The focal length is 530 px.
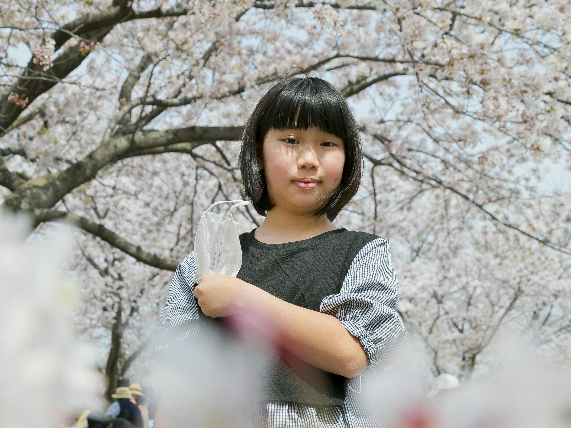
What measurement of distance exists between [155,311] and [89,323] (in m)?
1.36

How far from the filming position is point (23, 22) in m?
4.81

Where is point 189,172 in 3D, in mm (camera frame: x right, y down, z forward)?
(-1698, -735, 9373)

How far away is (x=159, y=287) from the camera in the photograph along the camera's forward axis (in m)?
11.8

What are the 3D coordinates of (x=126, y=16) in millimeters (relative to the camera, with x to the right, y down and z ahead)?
(-1275, -1583, 4245)

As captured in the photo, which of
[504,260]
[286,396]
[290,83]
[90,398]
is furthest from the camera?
[504,260]

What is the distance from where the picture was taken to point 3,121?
4351mm

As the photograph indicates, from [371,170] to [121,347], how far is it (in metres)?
9.35

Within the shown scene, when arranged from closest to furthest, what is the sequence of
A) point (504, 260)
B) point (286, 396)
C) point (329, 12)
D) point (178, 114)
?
point (286, 396) → point (329, 12) → point (178, 114) → point (504, 260)

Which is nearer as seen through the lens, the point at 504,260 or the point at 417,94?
the point at 417,94

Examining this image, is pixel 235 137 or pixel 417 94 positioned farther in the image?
pixel 417 94

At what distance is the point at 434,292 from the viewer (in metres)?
11.7

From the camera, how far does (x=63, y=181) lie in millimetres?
4719

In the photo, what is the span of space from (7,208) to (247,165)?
3591mm

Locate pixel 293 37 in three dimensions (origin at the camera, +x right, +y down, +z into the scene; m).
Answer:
(0.10, -2.20, 6.58)

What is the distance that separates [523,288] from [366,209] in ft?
13.2

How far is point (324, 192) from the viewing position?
3.77 feet

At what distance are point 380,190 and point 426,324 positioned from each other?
4.58 metres

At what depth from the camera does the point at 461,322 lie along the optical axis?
12326mm

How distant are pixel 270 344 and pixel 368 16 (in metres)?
5.92

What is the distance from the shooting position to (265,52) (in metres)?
6.41

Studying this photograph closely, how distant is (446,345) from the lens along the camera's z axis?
40.6ft

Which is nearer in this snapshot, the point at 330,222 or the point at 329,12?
the point at 330,222
